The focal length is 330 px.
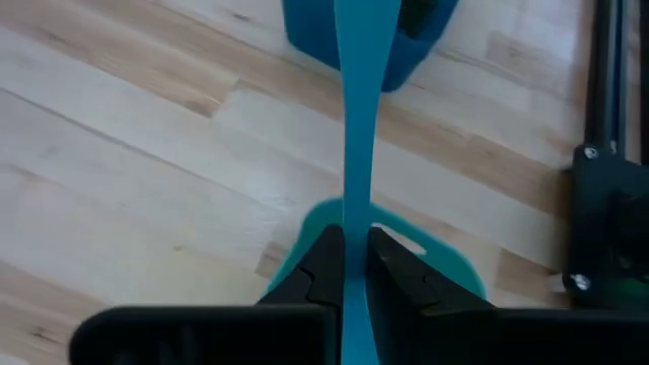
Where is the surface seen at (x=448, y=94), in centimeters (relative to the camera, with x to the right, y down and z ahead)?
(11.0, -8.0, 29.2)

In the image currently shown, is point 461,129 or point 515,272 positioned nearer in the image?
point 515,272

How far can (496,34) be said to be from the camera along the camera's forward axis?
33.1 cm

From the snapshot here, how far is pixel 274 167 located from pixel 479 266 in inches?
6.46

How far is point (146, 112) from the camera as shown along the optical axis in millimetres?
242

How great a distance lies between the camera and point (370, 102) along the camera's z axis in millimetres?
94

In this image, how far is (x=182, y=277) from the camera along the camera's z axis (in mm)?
205

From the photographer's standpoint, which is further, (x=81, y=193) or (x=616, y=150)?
(x=616, y=150)

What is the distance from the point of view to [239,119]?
252mm

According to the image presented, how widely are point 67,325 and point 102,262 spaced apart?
0.123 feet

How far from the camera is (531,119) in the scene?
0.973 ft

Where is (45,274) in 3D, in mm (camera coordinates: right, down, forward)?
(-166, 53, 194)

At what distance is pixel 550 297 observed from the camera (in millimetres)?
236

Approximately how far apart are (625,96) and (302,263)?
378mm

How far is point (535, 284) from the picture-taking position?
23.8 centimetres

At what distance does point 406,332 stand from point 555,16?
430 mm

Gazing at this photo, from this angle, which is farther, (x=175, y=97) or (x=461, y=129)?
(x=461, y=129)

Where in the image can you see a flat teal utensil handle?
[357, 113]
